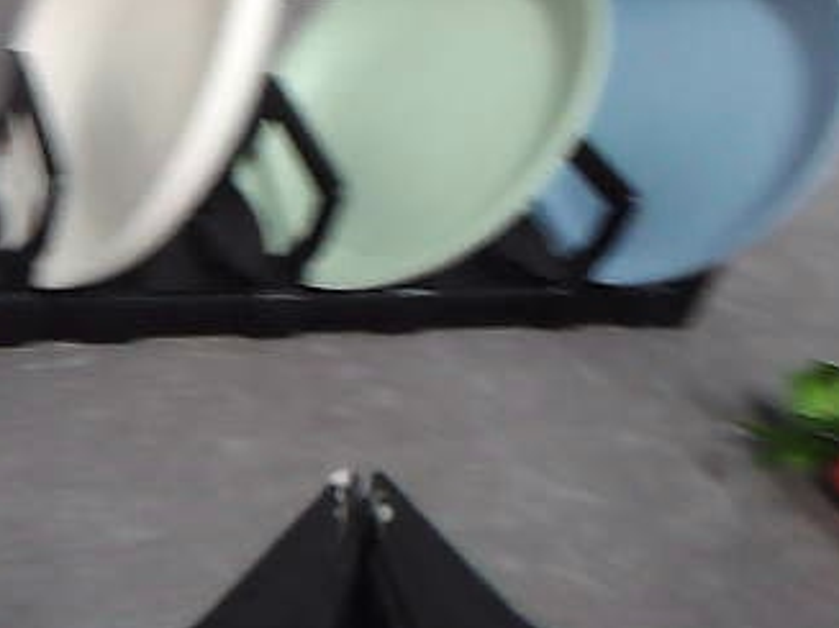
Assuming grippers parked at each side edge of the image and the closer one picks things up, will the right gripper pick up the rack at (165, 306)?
no

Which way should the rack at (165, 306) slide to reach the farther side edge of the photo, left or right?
right

